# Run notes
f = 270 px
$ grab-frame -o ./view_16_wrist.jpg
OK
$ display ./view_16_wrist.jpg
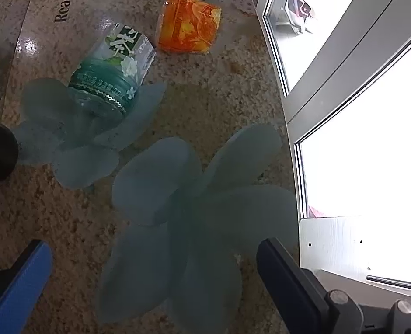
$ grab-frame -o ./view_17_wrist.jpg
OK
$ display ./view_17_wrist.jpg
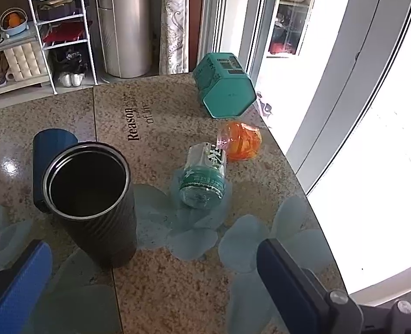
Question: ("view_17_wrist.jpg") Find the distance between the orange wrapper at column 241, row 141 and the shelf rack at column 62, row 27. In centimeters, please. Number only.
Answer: 161.5

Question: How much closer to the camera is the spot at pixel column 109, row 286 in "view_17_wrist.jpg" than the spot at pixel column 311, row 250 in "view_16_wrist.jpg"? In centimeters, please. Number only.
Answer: 17.2

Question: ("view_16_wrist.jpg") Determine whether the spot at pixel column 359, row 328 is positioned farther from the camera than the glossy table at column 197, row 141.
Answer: no

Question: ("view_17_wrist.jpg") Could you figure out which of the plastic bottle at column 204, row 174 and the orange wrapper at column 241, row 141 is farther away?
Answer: orange wrapper

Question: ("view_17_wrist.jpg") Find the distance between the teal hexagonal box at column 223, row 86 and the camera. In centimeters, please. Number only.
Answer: 44.2

